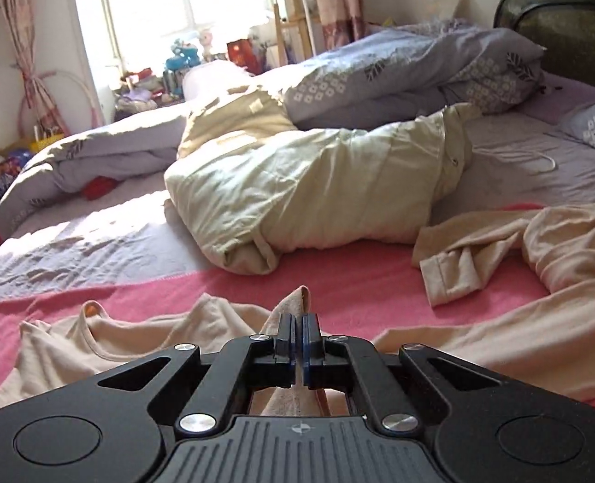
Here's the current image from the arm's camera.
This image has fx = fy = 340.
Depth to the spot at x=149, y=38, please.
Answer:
Roughly 2433 millimeters
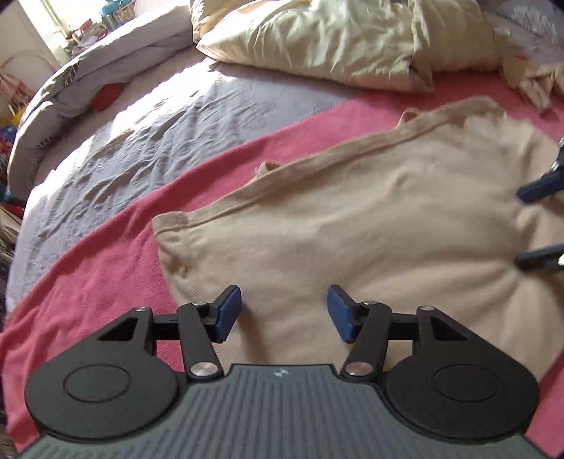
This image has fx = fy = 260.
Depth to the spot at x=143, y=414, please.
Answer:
Roughly 40 millimeters
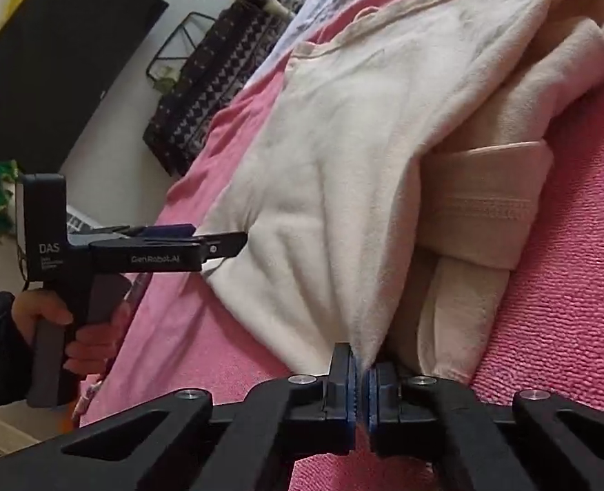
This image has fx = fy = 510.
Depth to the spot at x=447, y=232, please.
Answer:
Roughly 141 millimeters
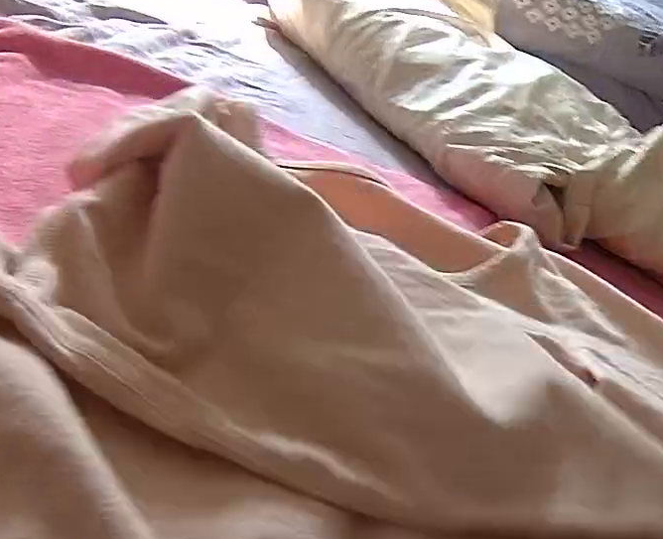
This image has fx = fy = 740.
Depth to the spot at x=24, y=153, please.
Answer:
Roughly 288 millimeters
